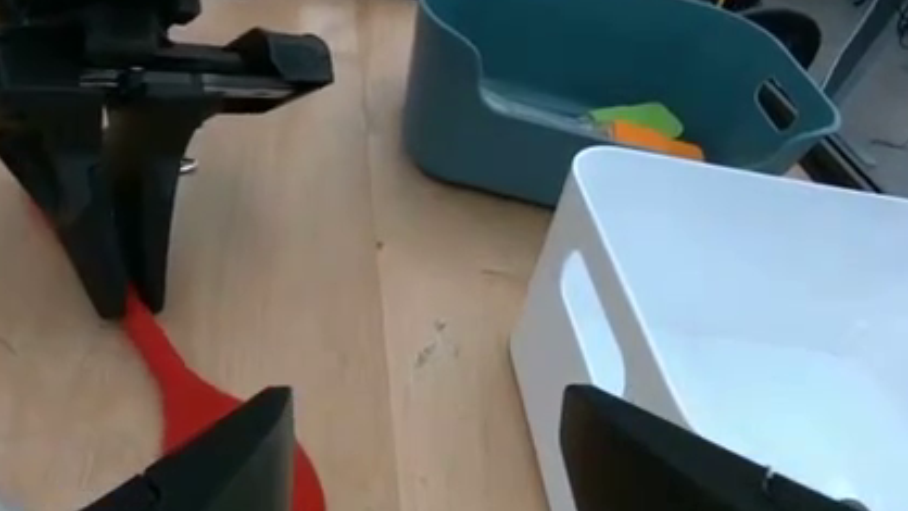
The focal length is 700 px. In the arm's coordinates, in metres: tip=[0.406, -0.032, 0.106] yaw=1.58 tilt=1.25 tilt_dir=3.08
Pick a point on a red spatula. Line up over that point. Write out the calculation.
Red spatula: at (196, 405)
Going straight down, the gripper lands: below the image
Offset right in the image ~ -0.043 m
Offset up in the image ~ 0.079 m
Image right, in the arm's axes = (cos(yaw), sin(yaw)) = (cos(1.58), sin(1.58)) = (-0.009, 1.000)
Image up, in the arm's axes = (-sin(yaw), cos(yaw)) = (-1.000, -0.009)
Move = offset right * image right + offset up * image up = -0.043 * (-0.009, 1.000) + 0.079 * (-1.000, -0.009) = (-0.079, -0.044) m
New position = tip + move = (0.406, -0.032) + (-0.079, -0.044) = (0.327, -0.076) m
Distance to move = sqrt((-0.079)**2 + (-0.044)**2) = 0.090 m
Lined up before the move (within 0.02 m)? 0.090 >= 0.02, so no
